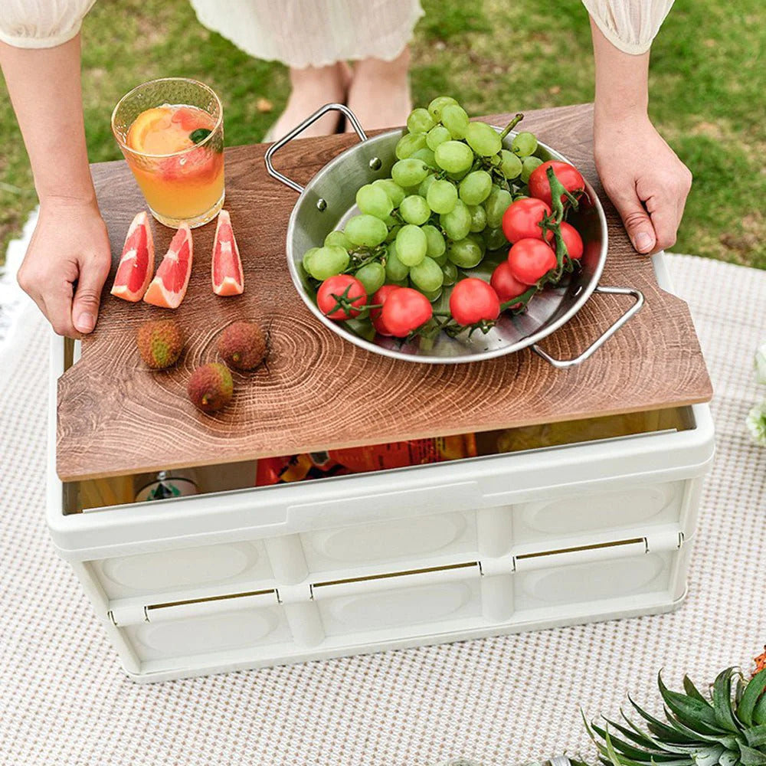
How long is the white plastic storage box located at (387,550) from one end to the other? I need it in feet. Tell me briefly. 1.6 ft.
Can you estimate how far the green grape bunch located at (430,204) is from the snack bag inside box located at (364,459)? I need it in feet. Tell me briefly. Somewhere around 0.7 ft.
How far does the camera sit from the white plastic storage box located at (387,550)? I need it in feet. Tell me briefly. Somewhere near 4.2 ft.
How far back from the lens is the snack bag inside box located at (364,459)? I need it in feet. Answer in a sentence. The snack bag inside box located at (364,459) sits about 4.2 ft away.
